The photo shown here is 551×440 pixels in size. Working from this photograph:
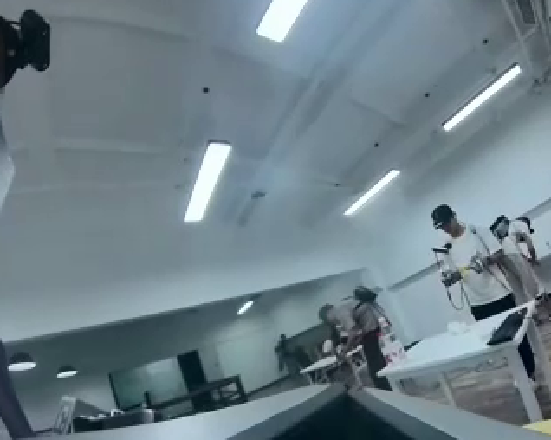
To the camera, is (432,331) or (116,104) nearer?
(116,104)

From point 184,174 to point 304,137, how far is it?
2017 millimetres

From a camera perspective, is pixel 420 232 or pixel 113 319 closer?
pixel 113 319

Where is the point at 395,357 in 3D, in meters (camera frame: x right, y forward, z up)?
(0.797, 1.534, -0.952)

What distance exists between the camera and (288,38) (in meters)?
2.800

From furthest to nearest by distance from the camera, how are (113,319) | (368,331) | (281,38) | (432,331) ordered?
(432,331) > (113,319) > (368,331) > (281,38)

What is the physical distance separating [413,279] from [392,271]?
0.575 meters

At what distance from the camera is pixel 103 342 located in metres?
7.468

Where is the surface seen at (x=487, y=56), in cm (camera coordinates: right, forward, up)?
(310.3, 298.8, 272.6)

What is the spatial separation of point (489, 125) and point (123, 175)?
6555 mm

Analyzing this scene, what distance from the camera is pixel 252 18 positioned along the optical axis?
100.37 inches

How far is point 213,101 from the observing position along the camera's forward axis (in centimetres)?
340.7

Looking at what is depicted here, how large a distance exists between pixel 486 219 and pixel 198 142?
529.2cm

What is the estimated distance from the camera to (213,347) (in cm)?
759.9

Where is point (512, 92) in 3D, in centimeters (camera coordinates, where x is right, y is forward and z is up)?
(402.0, 334.8, 247.5)

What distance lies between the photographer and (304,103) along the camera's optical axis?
3.458 m

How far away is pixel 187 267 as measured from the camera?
16.738ft

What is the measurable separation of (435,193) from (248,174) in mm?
3930

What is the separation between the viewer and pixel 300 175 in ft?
16.315

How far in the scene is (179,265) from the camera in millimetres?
5053

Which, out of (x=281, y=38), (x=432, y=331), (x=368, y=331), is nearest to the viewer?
(x=281, y=38)

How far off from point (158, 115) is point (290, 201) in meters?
3.073

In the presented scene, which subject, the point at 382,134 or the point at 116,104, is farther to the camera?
the point at 382,134
